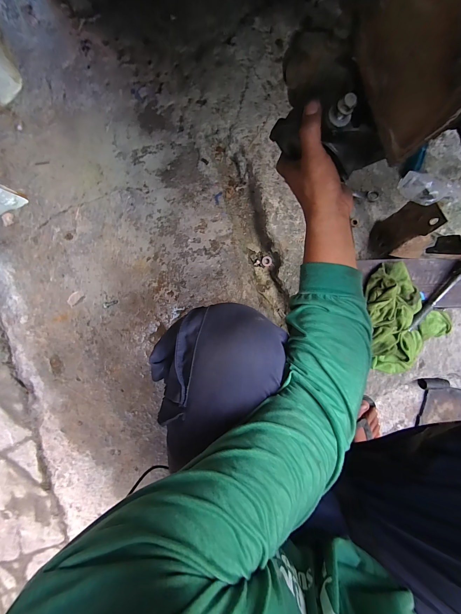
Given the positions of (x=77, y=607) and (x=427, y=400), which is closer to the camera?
(x=77, y=607)

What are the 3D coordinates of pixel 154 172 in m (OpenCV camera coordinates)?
(-0.192, -0.338, 0.619)

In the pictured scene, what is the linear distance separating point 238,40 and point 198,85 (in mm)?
153

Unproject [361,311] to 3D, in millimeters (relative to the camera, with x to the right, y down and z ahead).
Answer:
(149, 5, 281)

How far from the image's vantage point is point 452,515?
0.921ft

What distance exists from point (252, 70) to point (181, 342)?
718 millimetres

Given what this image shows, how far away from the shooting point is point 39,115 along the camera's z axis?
62.1 centimetres

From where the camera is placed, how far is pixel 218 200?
0.616 metres

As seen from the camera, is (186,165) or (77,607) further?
(186,165)

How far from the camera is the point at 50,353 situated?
1.969ft

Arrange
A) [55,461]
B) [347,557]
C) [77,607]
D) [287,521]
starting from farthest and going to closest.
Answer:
1. [55,461]
2. [347,557]
3. [287,521]
4. [77,607]

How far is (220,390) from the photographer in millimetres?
242

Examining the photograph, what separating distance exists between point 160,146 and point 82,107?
22.3cm

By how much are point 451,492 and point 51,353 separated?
0.769 m

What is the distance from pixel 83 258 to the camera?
0.608 m

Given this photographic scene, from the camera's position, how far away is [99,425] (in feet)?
1.974

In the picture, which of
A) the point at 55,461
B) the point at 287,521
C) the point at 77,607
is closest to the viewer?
the point at 77,607

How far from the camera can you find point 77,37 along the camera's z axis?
2.064 ft

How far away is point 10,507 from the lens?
23.56 inches

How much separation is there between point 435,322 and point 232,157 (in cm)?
61.5

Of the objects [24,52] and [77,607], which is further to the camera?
[24,52]

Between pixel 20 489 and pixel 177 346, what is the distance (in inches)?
27.29

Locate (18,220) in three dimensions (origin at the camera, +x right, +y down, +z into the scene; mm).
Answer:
(-523, -215, 608)
